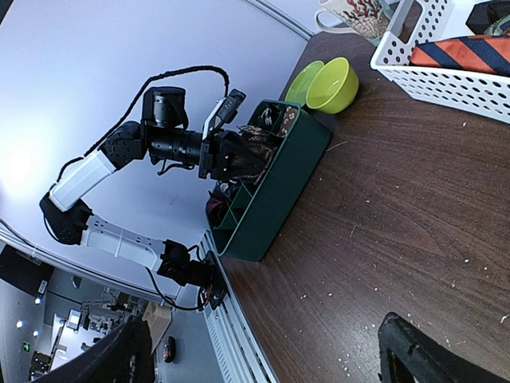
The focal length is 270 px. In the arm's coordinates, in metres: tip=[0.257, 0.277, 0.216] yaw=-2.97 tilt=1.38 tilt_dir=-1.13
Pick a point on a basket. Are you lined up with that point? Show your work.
Basket: at (480, 93)
Going straight down, the gripper lands at: (450, 346)
Error right in the picture ≈ 0.153 m
Error up in the picture ≈ 0.161 m
Picture right, in the arm's axes = (cos(yaw), sin(yaw)) = (cos(-2.97), sin(-2.97)) = (-0.985, -0.171)
Picture up, in the arm's axes = (-sin(yaw), cos(yaw)) = (0.171, -0.985)
Move = error right × picture right + error up × picture up = 0.153 × (-0.985, -0.171) + 0.161 × (0.171, -0.985) = (-0.123, -0.185) m
New position = tip + move = (0.257, 0.277) + (-0.123, -0.185) = (0.134, 0.092) m
Length of the move = √((-0.123)² + (-0.185)²) = 0.222 m
Lined up (within 0.02 m)? 0.222 ≥ 0.02, so no
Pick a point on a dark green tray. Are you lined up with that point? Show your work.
Dark green tray: at (259, 209)
Going straight down, the gripper lands at: (450, 346)
Error right in the picture ≈ -0.191 m
Error up in the picture ≈ 0.285 m
Picture right, in the arm's axes = (cos(yaw), sin(yaw)) = (cos(-2.97), sin(-2.97)) = (-0.985, -0.171)
Picture up, in the arm's axes = (-sin(yaw), cos(yaw)) = (0.171, -0.985)
Move = error right × picture right + error up × picture up = -0.191 × (-0.985, -0.171) + 0.285 × (0.171, -0.985) = (0.237, -0.248) m
New position = tip + move = (0.257, 0.277) + (0.237, -0.248) = (0.494, 0.029) m
Length of the move = √(0.237² + (-0.248)²) = 0.343 m
Lined up (within 0.02 m)? 0.343 ≥ 0.02, so no
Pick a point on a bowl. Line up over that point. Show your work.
Bowl: at (339, 92)
Going straight down, the gripper lands at: (450, 346)
Error right in the picture ≈ 0.027 m (as if seen from straight overhead; perspective puts the point's pixel left of the landing spot)
Error up in the picture ≈ 0.373 m
Picture right, in the arm's axes = (cos(yaw), sin(yaw)) = (cos(-2.97), sin(-2.97)) = (-0.985, -0.171)
Picture up, in the arm's axes = (-sin(yaw), cos(yaw)) = (0.171, -0.985)
Move = error right × picture right + error up × picture up = 0.027 × (-0.985, -0.171) + 0.373 × (0.171, -0.985) = (0.037, -0.372) m
New position = tip + move = (0.257, 0.277) + (0.037, -0.372) = (0.294, -0.095) m
Length of the move = √(0.037² + (-0.372)²) = 0.374 m
Lined up to begin with (within 0.02 m)? 0.374 ≥ 0.02, so no
